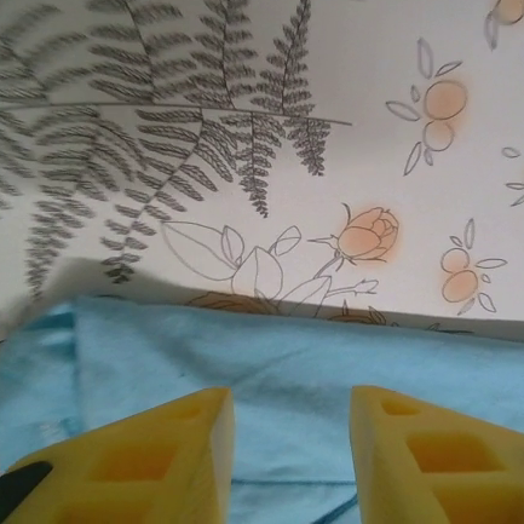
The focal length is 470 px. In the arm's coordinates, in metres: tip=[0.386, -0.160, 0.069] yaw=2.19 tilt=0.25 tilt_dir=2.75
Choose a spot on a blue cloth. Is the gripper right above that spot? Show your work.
Blue cloth: at (376, 353)
Spot straight below the gripper: (253, 295)
Offset right in the image ~ 0.037 m
Offset up in the image ~ -0.020 m
Image right, in the arm's axes = (cos(yaw), sin(yaw)) = (cos(2.19), sin(2.19)) = (-0.580, 0.814)
Image up, in the arm's axes = (-sin(yaw), cos(yaw)) = (-0.814, -0.580)
Move = offset right * image right + offset up * image up = 0.037 * (-0.580, 0.814) + (-0.020) * (-0.814, -0.580) = (-0.005, 0.042) m
New position = tip + move = (0.386, -0.160) + (-0.005, 0.042) = (0.381, -0.118) m
Length of the move = sqrt((-0.005)**2 + 0.042**2) = 0.042 m
Lined up (within 0.02 m)? 0.042 >= 0.02, so no
